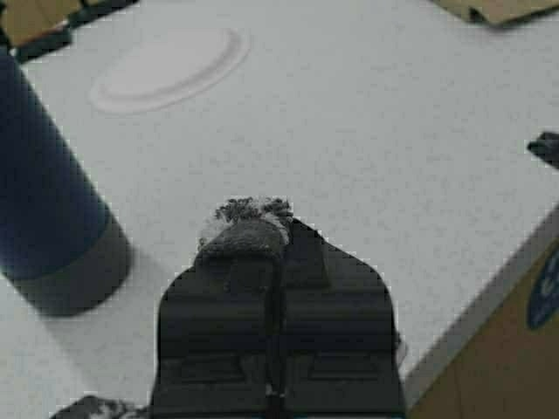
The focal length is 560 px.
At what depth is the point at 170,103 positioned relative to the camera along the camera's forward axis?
0.626m

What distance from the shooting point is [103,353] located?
1.220 ft

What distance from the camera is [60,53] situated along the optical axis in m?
0.854

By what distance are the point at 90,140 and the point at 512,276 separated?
45.7 cm

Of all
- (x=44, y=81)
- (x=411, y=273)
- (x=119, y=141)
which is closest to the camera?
(x=411, y=273)

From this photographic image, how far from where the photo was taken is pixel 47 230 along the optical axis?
14.04 inches

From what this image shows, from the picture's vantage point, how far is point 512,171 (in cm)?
40.4

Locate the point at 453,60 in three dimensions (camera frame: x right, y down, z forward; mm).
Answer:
(146, -131, 541)

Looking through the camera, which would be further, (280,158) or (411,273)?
(280,158)

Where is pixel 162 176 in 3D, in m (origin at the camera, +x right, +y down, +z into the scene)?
(-0.129, -0.018, 0.518)

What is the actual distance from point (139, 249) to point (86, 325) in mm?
73

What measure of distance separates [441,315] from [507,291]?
0.208 feet

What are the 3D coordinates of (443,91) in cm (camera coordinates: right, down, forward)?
(12.6, -9.5, 50.4)

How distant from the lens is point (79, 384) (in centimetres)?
35.7

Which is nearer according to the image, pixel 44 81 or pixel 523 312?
pixel 523 312

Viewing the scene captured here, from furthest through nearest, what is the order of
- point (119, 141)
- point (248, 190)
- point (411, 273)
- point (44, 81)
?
point (44, 81) > point (119, 141) > point (248, 190) > point (411, 273)

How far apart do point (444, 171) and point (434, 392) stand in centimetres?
15.8

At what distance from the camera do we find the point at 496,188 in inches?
15.51

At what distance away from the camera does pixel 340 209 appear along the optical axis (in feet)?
1.378

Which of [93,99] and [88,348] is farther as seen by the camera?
[93,99]

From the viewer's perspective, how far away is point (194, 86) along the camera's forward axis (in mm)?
640

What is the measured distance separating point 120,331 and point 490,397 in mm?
295

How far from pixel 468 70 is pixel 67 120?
456 millimetres
